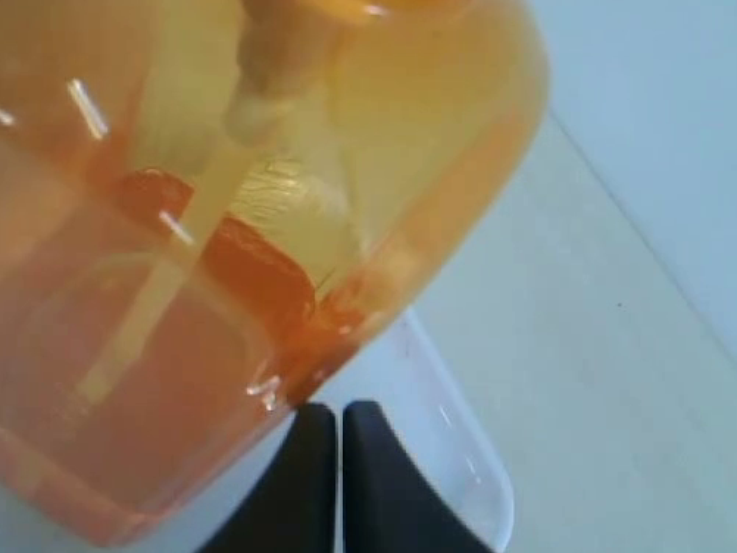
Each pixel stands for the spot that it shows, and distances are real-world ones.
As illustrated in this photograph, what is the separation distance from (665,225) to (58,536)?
0.35 meters

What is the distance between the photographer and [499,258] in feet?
1.27

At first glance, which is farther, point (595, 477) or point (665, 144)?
point (665, 144)

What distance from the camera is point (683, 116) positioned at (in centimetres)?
40.1

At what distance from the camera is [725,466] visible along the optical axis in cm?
38.5

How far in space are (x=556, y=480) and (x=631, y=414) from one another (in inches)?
2.58

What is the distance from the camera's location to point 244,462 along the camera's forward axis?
0.28 meters

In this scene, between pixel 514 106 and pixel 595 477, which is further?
pixel 514 106

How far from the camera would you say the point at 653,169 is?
0.42 m

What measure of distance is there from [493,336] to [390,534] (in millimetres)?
287

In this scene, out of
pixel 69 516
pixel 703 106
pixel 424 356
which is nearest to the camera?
pixel 69 516

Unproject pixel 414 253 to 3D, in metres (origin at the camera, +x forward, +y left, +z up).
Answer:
(0.364, -0.023, 0.011)

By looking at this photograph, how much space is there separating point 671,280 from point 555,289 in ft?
0.29

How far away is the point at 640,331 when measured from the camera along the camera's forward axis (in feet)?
1.33

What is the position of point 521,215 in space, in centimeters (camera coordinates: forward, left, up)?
(41.0, -8.6, 3.4)

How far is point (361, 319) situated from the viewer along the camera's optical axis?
0.34 m

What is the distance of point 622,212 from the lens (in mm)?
447

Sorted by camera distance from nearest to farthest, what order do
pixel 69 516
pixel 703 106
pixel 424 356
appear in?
1. pixel 69 516
2. pixel 424 356
3. pixel 703 106

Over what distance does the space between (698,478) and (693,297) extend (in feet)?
0.35

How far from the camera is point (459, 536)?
8.0 centimetres

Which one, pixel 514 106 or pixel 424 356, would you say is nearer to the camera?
pixel 424 356

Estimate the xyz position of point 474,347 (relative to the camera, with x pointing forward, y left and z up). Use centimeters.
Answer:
(35.2, -5.1, -3.4)

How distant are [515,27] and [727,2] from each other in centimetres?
12.7
